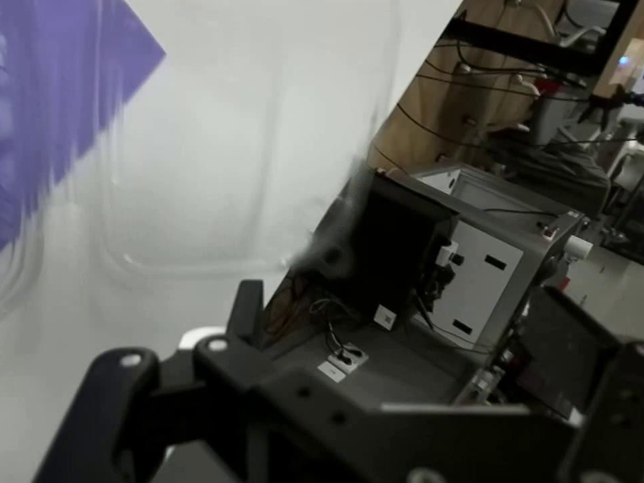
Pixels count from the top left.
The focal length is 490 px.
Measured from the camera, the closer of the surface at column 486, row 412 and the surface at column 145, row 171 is the surface at column 486, row 412.
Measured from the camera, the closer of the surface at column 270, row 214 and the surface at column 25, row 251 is the surface at column 25, row 251.
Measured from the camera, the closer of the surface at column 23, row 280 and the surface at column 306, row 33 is the surface at column 23, row 280.
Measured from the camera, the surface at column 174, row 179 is 0.343 metres away.
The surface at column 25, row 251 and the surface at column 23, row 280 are 0.021 metres apart.
